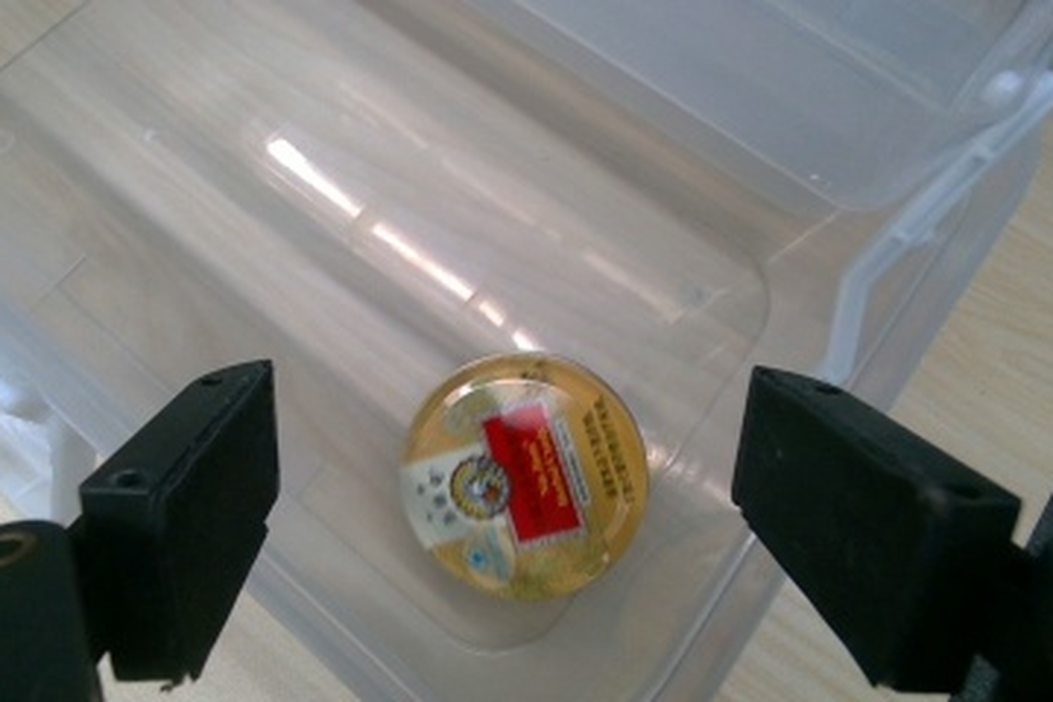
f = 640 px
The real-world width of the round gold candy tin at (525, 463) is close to 0.070m.
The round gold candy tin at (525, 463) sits 0.183m from the camera.
